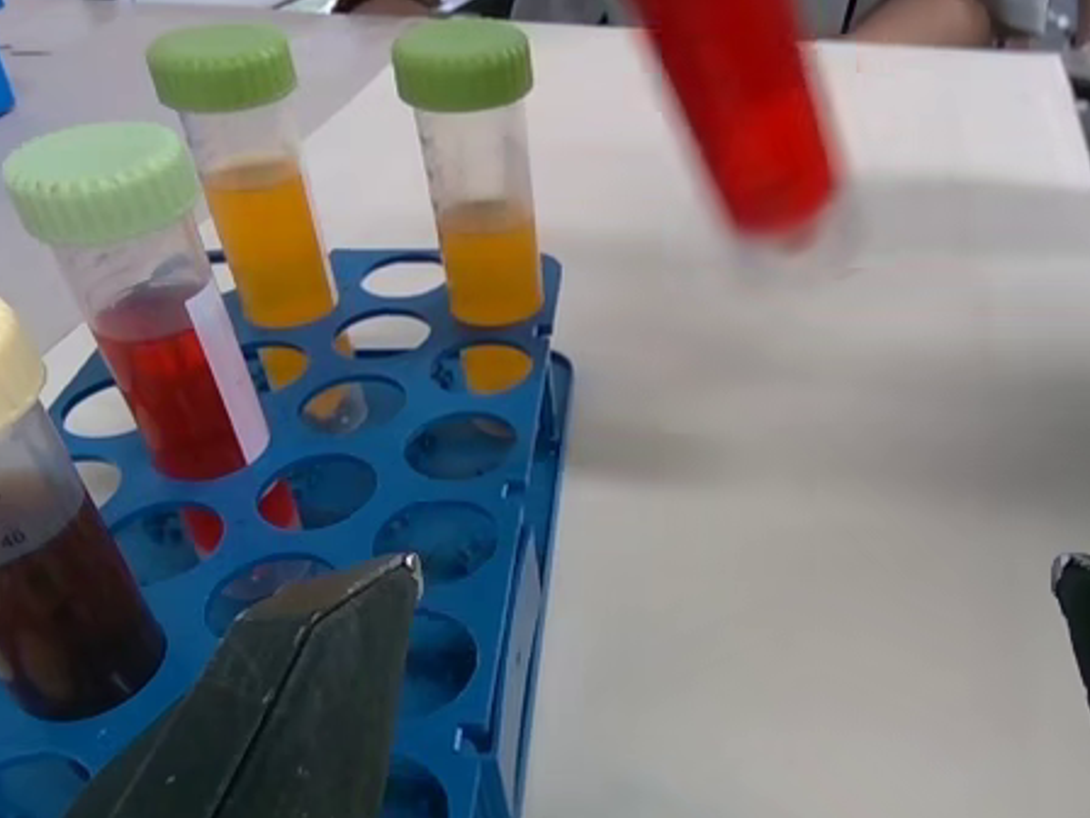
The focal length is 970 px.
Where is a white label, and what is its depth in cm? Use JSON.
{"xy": [210, 320], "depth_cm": 20.7}
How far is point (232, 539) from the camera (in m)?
0.211
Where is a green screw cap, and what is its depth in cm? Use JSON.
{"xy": [470, 64], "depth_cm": 22.7}
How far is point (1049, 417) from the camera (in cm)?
31.6
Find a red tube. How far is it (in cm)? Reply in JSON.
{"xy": [772, 193], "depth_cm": 18.3}
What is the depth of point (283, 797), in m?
0.067
